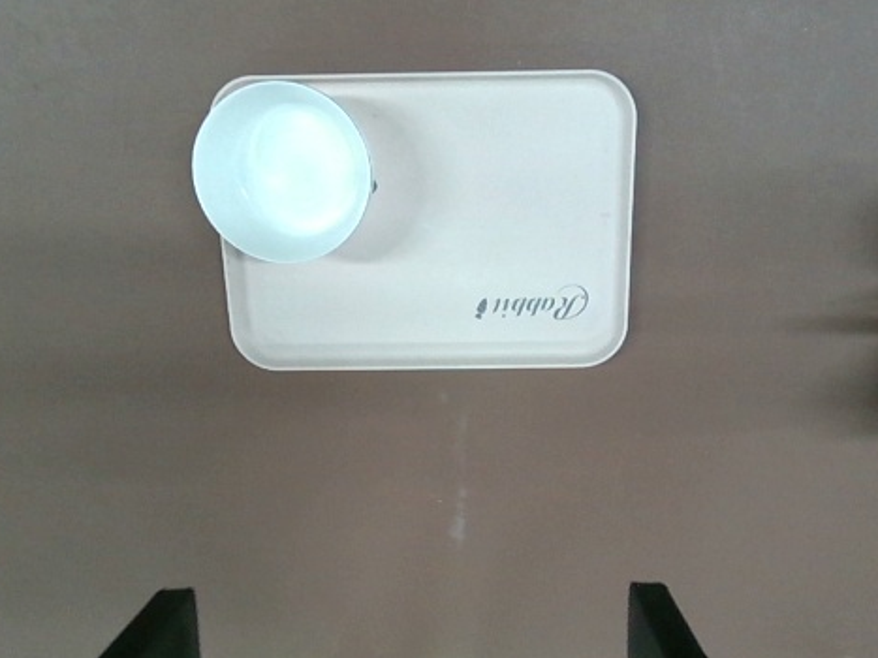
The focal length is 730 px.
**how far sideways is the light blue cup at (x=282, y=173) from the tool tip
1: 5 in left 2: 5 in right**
1: 5 in left

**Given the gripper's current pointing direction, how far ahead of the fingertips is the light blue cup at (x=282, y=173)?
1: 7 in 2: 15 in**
2: 15 in

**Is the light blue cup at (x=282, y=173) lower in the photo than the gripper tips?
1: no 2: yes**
1: no

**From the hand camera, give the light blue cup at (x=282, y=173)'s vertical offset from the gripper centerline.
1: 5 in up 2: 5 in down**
1: 5 in up

